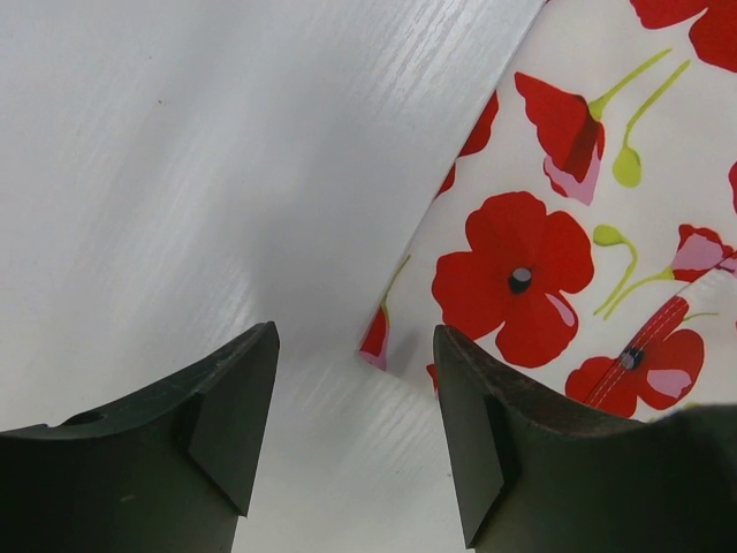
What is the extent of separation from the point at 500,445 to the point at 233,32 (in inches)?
5.71

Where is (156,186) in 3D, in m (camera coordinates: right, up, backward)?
(-0.075, 0.034, -0.155)

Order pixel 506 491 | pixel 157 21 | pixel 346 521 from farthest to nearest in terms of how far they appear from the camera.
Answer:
pixel 346 521
pixel 157 21
pixel 506 491

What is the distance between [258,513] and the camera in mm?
190

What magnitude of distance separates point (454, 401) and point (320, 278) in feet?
0.239

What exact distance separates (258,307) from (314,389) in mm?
40

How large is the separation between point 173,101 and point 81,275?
0.071 m

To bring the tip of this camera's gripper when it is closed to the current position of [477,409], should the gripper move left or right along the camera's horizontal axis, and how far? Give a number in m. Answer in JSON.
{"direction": "right", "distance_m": 0.027}

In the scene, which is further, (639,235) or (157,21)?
(639,235)

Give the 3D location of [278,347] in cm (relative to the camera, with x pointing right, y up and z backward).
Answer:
(-3.2, -2.2, -15.5)

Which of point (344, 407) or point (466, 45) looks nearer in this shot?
point (466, 45)

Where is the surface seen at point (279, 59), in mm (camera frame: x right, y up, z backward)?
(-30, 74, -147)

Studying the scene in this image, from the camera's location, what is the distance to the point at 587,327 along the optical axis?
176 mm

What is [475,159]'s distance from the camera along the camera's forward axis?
15.8cm

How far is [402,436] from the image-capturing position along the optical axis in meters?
0.184

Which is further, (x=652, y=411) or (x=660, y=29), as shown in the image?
(x=652, y=411)

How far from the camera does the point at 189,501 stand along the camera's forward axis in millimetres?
79

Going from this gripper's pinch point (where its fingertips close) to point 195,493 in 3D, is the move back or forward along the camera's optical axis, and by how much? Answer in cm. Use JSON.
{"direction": "back", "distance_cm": 6.8}

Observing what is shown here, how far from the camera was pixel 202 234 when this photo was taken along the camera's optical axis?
16.0 centimetres

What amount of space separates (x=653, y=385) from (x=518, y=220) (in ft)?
0.296

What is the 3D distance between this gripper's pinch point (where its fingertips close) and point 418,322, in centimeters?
3.3

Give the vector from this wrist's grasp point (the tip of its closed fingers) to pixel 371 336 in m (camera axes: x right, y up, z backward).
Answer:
(0.006, -0.004, -0.023)

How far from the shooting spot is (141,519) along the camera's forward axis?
2.58 inches

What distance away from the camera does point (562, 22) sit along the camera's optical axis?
148mm

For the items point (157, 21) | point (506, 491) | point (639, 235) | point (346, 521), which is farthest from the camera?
point (346, 521)

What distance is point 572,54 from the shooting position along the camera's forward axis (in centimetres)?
15.1

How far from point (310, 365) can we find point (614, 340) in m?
0.120
